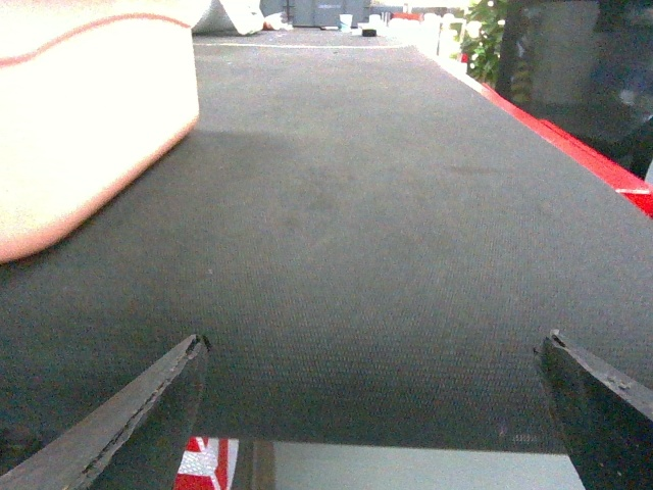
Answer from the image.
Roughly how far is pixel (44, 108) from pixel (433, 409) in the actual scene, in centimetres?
Taking depth into account, pixel (44, 108) and pixel (433, 409) are 23.4 centimetres apart.

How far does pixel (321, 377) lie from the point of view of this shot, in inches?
Pixel (321, 377) is at a depth of 7.3 inches.

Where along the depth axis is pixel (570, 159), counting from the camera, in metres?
Seen from the camera, pixel (570, 159) lies at a depth of 0.404 metres.

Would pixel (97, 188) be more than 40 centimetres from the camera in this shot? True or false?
False

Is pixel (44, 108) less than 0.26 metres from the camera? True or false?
True

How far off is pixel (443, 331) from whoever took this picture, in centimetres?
Pixel (443, 331) sits 19.7 centimetres from the camera.

